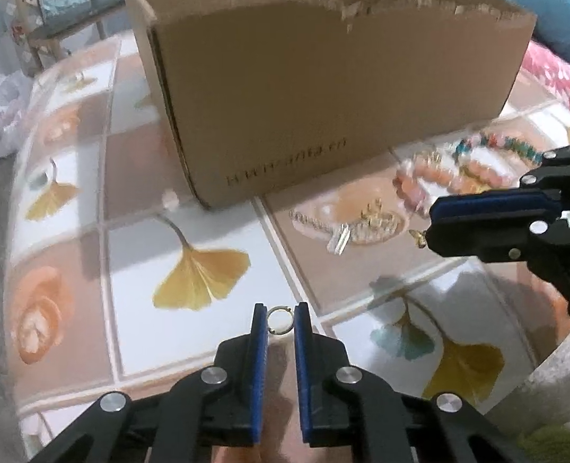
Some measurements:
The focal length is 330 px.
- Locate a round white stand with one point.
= not visible
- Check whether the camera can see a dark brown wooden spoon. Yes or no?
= no
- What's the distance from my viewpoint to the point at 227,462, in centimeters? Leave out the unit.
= 10.8
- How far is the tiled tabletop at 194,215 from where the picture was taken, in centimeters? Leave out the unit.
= 18.7
